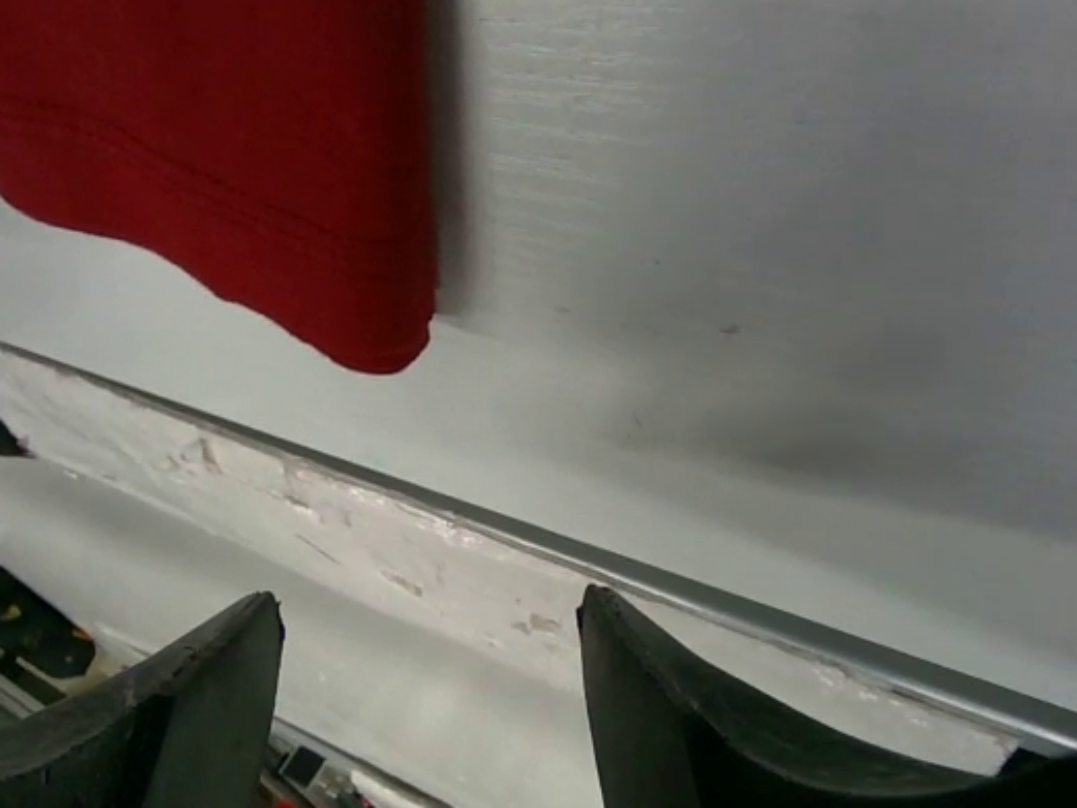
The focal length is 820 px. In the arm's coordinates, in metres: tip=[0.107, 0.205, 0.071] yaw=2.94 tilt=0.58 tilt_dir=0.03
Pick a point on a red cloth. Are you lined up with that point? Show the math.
Red cloth: pixel (240, 139)
Going straight down, the gripper lands at: (559, 424)
Error right in the picture ≈ -0.056 m
Error up in the picture ≈ 0.057 m
Picture right, in the arm's axes = (cos(yaw), sin(yaw)) = (cos(2.94), sin(2.94)) = (-0.980, 0.200)
Picture up, in the arm's axes = (-sin(yaw), cos(yaw)) = (-0.200, -0.980)
Move = error right * picture right + error up * picture up = -0.056 * (-0.980, 0.200) + 0.057 * (-0.200, -0.980) = (0.043, -0.067) m
New position = tip + move = (0.107, 0.205) + (0.043, -0.067) = (0.150, 0.138) m
Length of the move = sqrt(0.043^2 + (-0.067)^2) = 0.080 m
Lined up (within 0.02 m)? 0.080 >= 0.02, so no
